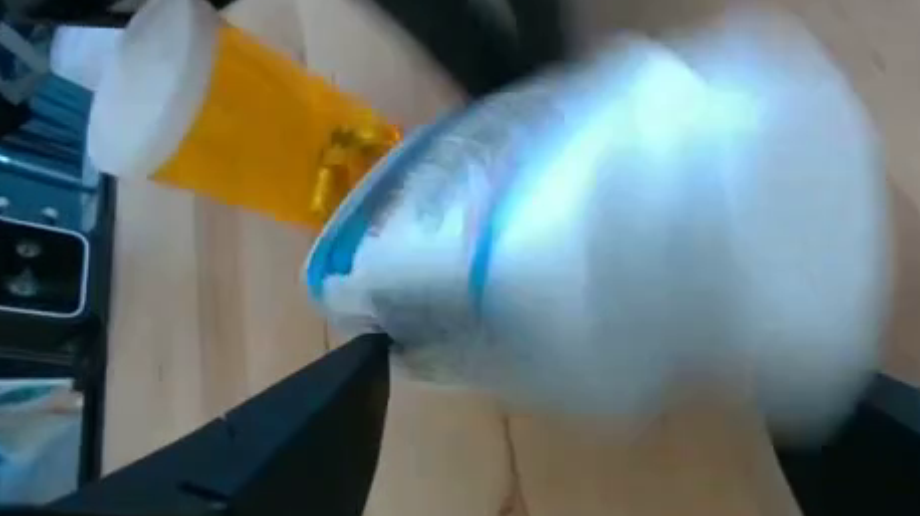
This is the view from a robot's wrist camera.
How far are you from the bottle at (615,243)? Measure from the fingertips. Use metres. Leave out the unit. 0.040
